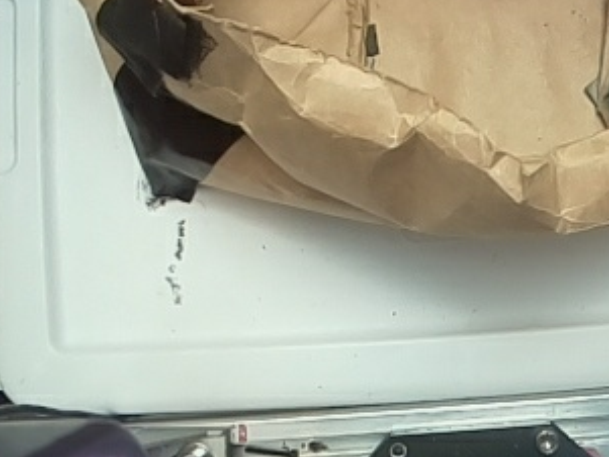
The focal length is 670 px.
(1) Tell me how far into the scene the spot at pixel (x=438, y=273) sits, measured from the camera. Measure in cm. Reply in plain English.
Solution: Seen from the camera, the spot at pixel (x=438, y=273) lies at a depth of 28.3 centimetres.
(2) Measure how far the spot at pixel (x=306, y=251) and the spot at pixel (x=53, y=247) are from each other. Measure in cm. Reply in plain English.
Solution: In the real scene, the spot at pixel (x=306, y=251) and the spot at pixel (x=53, y=247) are separated by 11.3 centimetres, point to point.
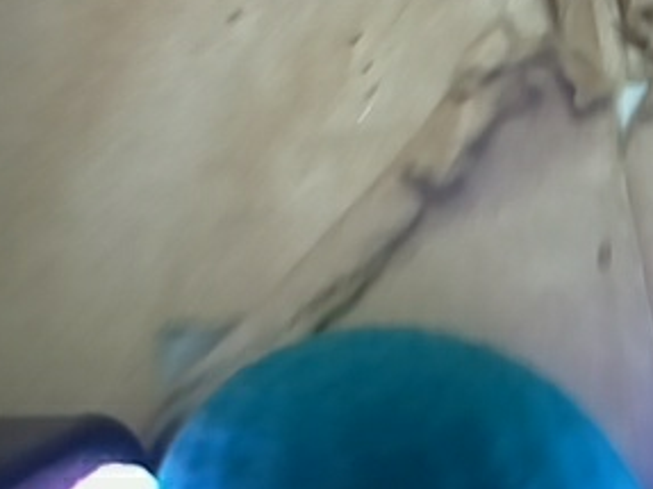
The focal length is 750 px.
(3) Tell me how far into the scene the spot at pixel (x=219, y=301) sits, measured from the camera. Measure in cm. Reply in plain English.
Solution: Seen from the camera, the spot at pixel (x=219, y=301) lies at a depth of 8.1 centimetres.
(4) Measure how far the spot at pixel (x=406, y=17) and the spot at pixel (x=606, y=151) are from each other. Measure in cm. Reply in plain English.
Solution: In the real scene, the spot at pixel (x=406, y=17) and the spot at pixel (x=606, y=151) are separated by 2.5 centimetres, point to point.
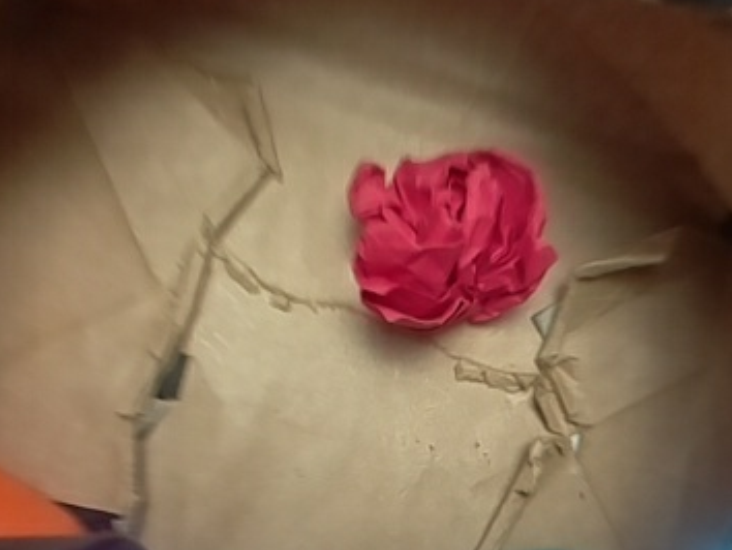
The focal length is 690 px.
(5) Tell me how far into the scene the spot at pixel (x=549, y=38) sits, measured from the camera. Measure in cm. Reply in plain English.
Solution: Seen from the camera, the spot at pixel (x=549, y=38) lies at a depth of 20.9 centimetres.
(6) Measure how far the spot at pixel (x=549, y=38) and the spot at pixel (x=54, y=13) are from each other. Measure in cm. Reply in plain English.
Solution: In the real scene, the spot at pixel (x=549, y=38) and the spot at pixel (x=54, y=13) are separated by 16.0 centimetres, point to point.
